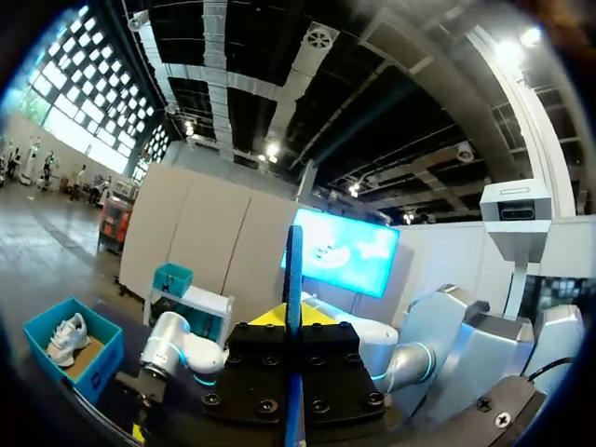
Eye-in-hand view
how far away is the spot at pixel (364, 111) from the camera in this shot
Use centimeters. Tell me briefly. The range from the camera to the spot at pixel (364, 111) is 457.0 cm.
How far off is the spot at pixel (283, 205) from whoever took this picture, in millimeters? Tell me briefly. From the lens, the spot at pixel (283, 205) is about 2095 mm away.
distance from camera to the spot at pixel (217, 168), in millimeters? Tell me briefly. Looking through the camera, the spot at pixel (217, 168) is about 8441 mm away.
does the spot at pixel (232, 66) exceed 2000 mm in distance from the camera Yes.
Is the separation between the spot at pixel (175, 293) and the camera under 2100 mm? Yes.
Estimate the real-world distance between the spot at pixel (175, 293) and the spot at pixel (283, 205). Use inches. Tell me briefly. The distance from the spot at pixel (175, 293) to the spot at pixel (283, 205) is 54.6 in.
